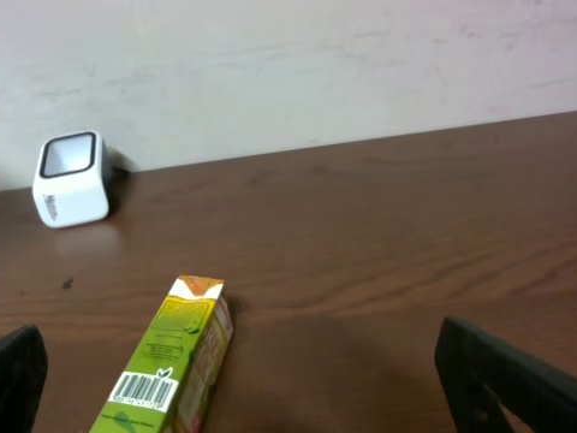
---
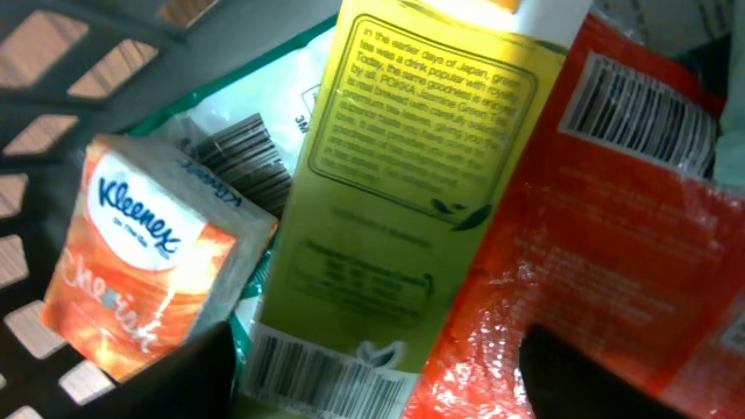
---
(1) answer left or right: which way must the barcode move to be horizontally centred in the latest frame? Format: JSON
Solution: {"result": "left"}
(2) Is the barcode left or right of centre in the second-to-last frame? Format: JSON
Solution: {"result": "left"}
